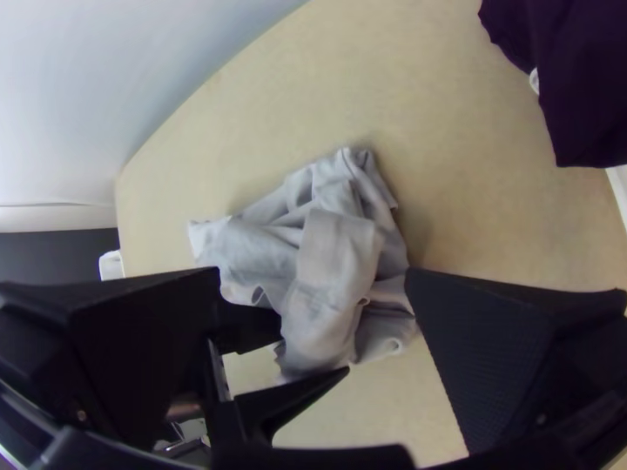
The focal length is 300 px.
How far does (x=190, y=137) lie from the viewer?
45.2cm

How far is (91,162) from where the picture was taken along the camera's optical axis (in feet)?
2.075

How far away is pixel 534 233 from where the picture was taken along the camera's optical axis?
0.603ft

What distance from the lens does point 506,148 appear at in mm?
189

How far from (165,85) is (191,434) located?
2.436 ft

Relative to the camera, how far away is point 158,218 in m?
0.553

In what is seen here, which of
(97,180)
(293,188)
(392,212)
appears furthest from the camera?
(97,180)

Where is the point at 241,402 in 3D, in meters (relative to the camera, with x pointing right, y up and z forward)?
(-0.042, -0.100, 0.153)

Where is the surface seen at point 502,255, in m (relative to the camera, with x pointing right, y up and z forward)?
(0.148, -0.020, 0.202)

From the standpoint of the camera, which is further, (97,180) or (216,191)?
(97,180)

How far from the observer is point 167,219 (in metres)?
0.523

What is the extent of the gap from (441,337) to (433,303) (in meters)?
0.011

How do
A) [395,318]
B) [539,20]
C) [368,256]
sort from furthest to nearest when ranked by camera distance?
[395,318], [368,256], [539,20]

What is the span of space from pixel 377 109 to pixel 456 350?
0.233 metres

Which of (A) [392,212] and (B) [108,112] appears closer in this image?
(A) [392,212]

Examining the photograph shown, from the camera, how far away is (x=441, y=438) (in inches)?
9.50

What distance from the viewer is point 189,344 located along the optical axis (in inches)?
3.29

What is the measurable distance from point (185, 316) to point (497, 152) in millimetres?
230

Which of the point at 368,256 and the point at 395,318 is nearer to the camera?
the point at 368,256

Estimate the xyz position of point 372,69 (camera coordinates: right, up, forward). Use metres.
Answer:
(0.056, 0.156, 0.248)

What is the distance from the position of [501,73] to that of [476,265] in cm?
15.8

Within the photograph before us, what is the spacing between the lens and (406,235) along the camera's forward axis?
9.91 inches

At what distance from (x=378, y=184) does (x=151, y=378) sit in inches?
8.79
